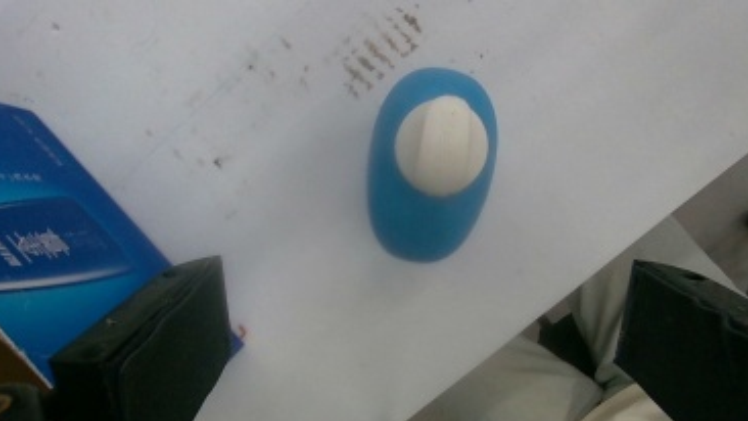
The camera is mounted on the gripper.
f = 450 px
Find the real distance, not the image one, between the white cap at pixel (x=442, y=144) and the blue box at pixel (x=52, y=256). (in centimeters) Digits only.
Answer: 23.3
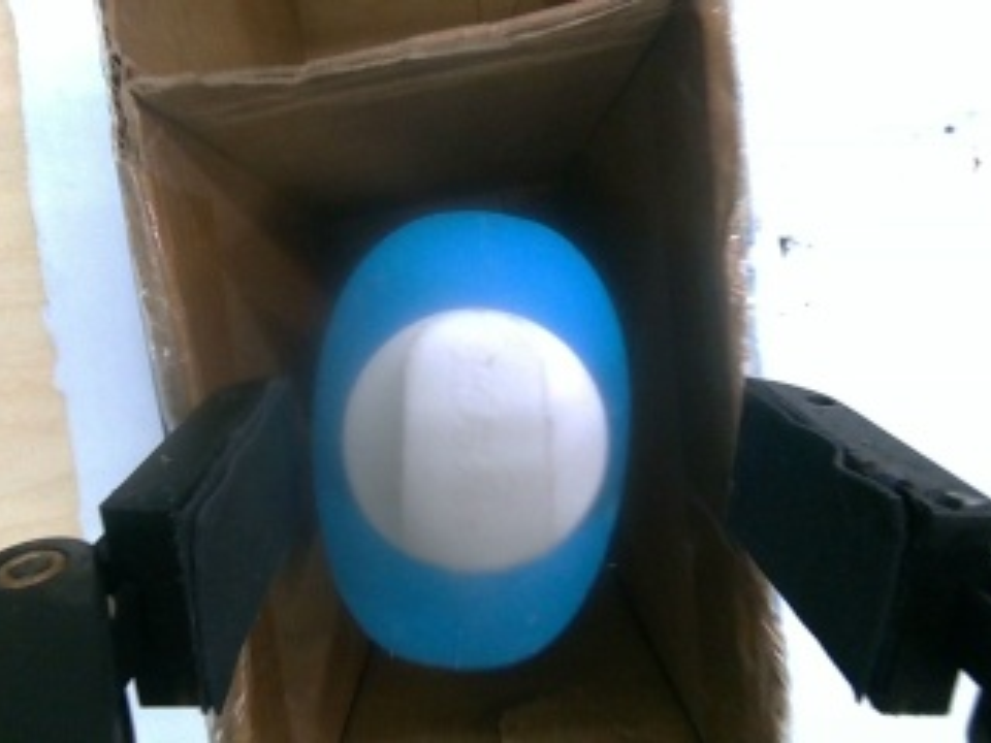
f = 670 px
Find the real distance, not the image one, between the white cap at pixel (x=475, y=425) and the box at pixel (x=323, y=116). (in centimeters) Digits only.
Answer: 8.2
